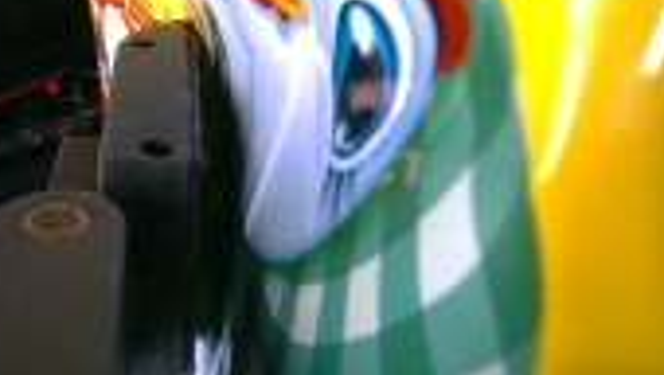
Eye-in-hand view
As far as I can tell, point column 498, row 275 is 0.06 meters from the camera.
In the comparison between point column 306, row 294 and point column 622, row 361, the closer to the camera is point column 622, row 361.
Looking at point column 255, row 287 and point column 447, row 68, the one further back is point column 255, row 287.
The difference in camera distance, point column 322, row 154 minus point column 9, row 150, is -1.95 meters.
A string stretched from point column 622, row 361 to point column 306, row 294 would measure 0.03 meters.
